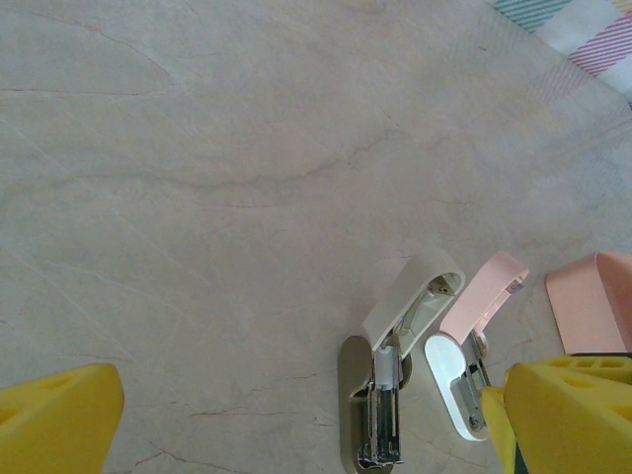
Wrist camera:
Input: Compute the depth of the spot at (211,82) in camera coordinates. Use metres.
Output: Its depth is about 0.222 metres.
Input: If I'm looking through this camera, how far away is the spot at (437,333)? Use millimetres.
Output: 220 millimetres, roughly.
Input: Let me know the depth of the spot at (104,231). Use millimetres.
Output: Looks like 164 millimetres.
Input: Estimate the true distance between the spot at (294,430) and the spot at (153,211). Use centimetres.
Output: That's roughly 11.9 centimetres.
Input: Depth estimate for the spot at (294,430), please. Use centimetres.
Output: The camera is 17.5 centimetres from the spot at (294,430).
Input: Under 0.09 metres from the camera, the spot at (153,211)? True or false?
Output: false
